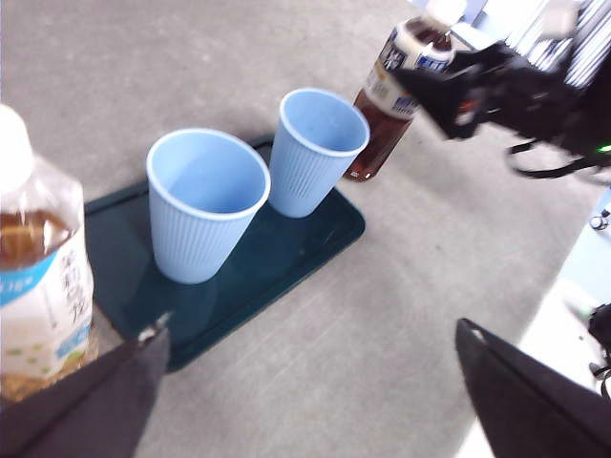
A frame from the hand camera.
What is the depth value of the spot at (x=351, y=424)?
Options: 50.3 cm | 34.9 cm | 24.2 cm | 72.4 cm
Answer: 34.9 cm
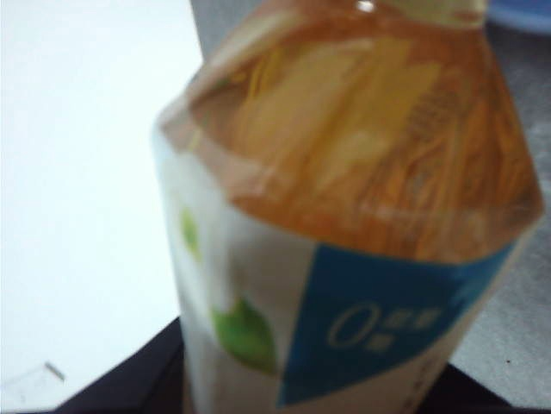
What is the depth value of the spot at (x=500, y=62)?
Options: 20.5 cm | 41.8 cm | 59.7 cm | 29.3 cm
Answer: 20.5 cm
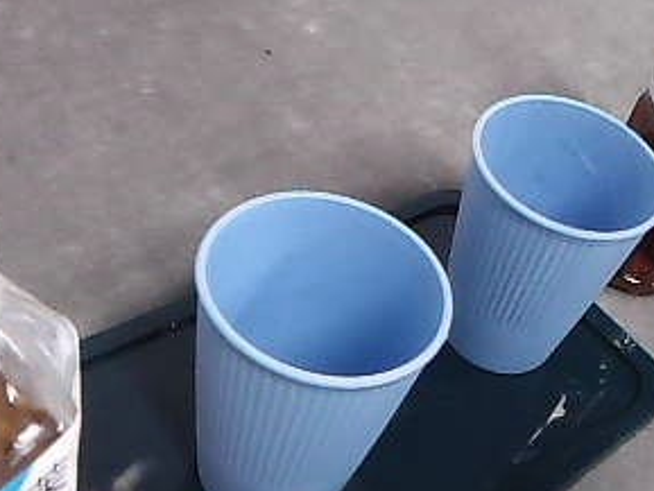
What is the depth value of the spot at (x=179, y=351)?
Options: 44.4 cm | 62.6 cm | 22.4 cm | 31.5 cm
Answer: 44.4 cm
